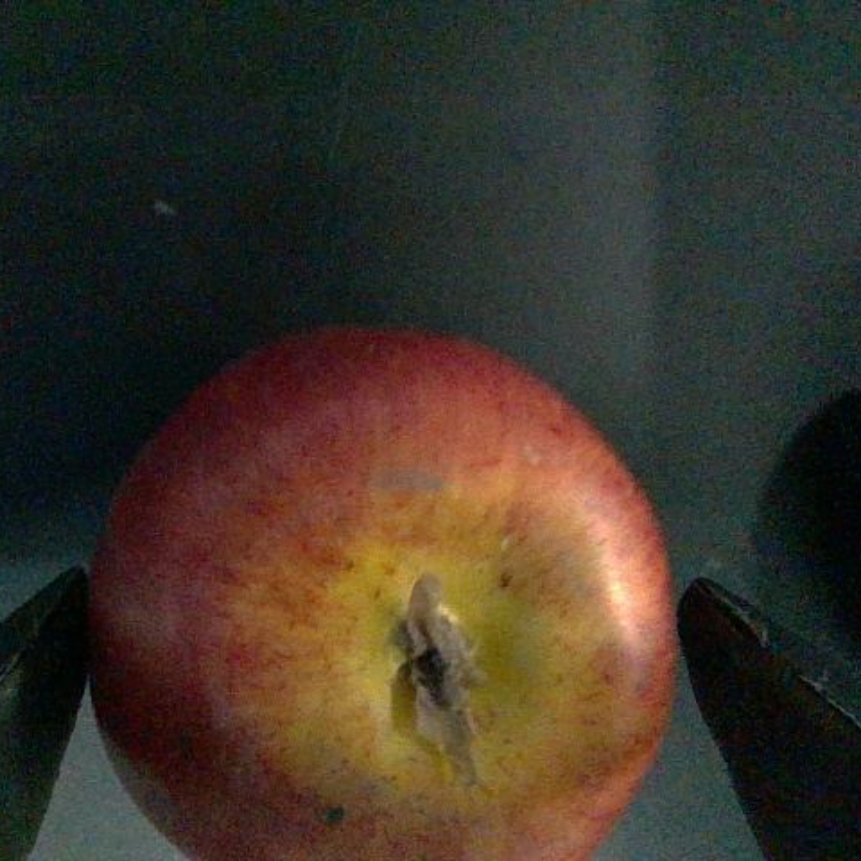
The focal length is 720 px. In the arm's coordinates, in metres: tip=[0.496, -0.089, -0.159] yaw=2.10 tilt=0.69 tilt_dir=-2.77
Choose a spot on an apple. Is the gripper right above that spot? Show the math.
Apple: at (381, 612)
Going straight down, the gripper lands at: (382, 599)
Offset right in the picture ≈ -0.007 m
Offset up in the picture ≈ 0.000 m
Picture right, in the arm's axes = (cos(yaw), sin(yaw)) = (cos(2.10), sin(2.10)) = (-0.505, 0.863)
Picture up, in the arm's axes = (-sin(yaw), cos(yaw)) = (-0.863, -0.505)
Move = offset right × picture right + offset up × picture up = -0.007 × (-0.505, 0.863) + 0.000 × (-0.863, -0.505) = (0.004, -0.006) m
Goal = tip + move = (0.496, -0.089) + (0.004, -0.006) = (0.500, -0.095) m
Distance to move = √(0.004² + (-0.006)²) = 0.007 m
Lined up (within 0.02 m)? 0.007 < 0.02, so yes
